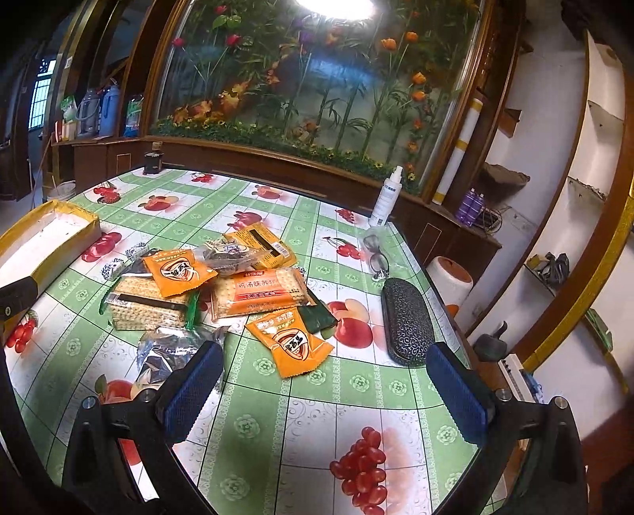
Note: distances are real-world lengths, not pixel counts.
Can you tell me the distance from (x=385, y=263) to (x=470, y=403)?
1.254 ft

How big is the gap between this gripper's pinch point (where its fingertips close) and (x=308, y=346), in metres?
0.117

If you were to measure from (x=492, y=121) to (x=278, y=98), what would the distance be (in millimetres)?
1272

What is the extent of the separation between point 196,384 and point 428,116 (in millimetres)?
1544

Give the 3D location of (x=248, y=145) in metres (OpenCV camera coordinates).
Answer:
(-0.416, -0.700, 1.170)

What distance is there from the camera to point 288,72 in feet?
3.130

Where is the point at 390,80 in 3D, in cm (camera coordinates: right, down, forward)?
(37.0, -106.5, 100.3)

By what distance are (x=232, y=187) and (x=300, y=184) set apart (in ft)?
2.418

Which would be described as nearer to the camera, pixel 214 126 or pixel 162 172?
pixel 162 172

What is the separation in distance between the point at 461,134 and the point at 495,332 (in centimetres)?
119.5

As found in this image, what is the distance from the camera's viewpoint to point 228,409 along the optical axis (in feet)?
0.575

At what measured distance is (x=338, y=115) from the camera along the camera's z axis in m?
1.137

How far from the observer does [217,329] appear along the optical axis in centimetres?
22.1

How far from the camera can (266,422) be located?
0.580 ft

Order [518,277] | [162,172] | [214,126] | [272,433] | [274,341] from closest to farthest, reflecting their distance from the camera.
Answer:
[272,433], [274,341], [162,172], [518,277], [214,126]

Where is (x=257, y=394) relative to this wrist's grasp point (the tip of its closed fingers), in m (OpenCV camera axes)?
(-0.061, 0.074, 0.068)

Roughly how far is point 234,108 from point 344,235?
110.4 centimetres

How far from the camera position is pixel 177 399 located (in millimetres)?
61

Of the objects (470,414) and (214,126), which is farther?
(214,126)

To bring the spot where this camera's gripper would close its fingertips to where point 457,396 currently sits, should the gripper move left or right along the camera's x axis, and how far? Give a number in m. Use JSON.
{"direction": "right", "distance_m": 0.049}

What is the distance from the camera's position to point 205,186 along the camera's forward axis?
21.35 inches

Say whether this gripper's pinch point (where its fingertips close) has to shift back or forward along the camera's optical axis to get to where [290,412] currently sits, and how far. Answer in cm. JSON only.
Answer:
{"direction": "forward", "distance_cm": 6.2}

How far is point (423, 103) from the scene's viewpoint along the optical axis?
41.87 inches

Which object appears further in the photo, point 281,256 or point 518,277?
point 518,277

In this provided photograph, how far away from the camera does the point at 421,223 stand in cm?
137.7

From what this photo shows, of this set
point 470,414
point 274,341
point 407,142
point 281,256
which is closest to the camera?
point 470,414

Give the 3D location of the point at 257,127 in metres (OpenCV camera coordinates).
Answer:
(-0.367, -0.810, 1.149)
